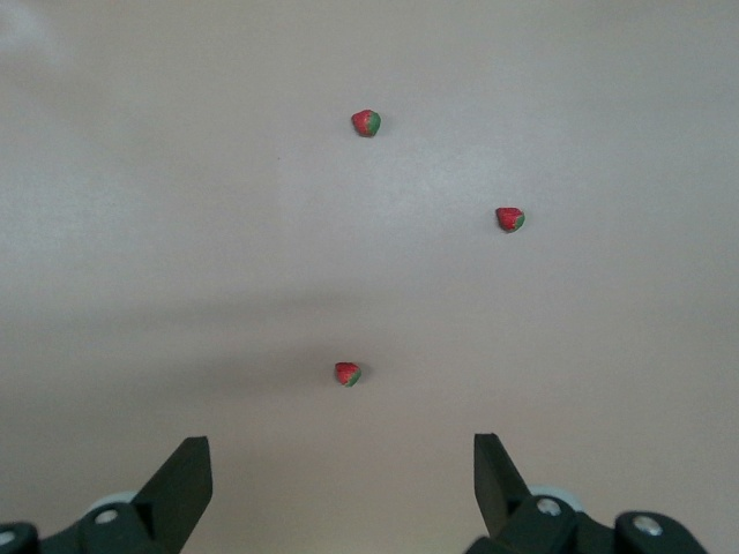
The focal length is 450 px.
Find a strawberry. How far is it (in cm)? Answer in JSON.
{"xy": [367, 120], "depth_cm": 57.2}
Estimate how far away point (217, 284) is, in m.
0.625
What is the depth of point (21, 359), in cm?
63.5
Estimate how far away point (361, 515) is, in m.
0.669
